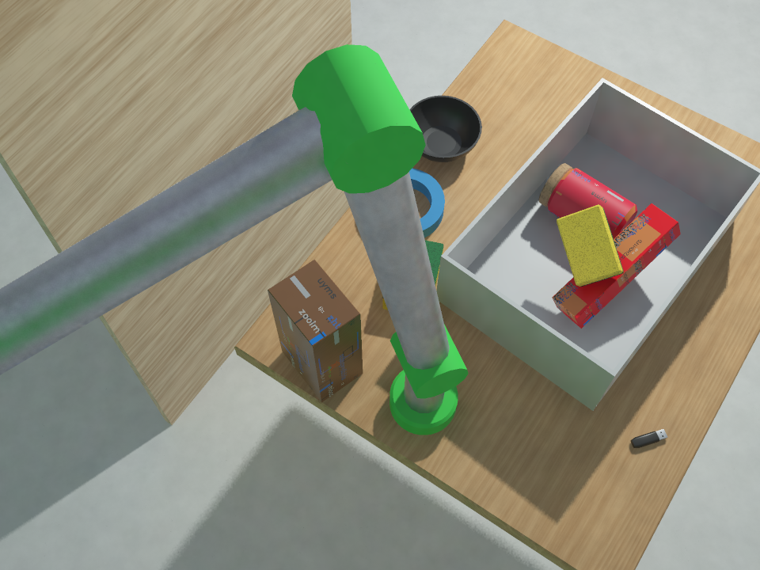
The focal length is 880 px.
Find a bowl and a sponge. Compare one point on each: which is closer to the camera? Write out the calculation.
Bowl: pixel (446, 127), depth: about 136.6 cm
Sponge: pixel (590, 245), depth: about 115.0 cm
Compare the depths: 115.0 < 136.6
Closer to the camera: sponge
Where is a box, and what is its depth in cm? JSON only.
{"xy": [632, 260], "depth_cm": 116.5}
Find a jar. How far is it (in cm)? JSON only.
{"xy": [585, 194], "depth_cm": 122.6}
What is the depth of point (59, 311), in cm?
58.9
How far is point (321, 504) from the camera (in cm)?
193.7
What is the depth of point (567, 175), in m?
1.240
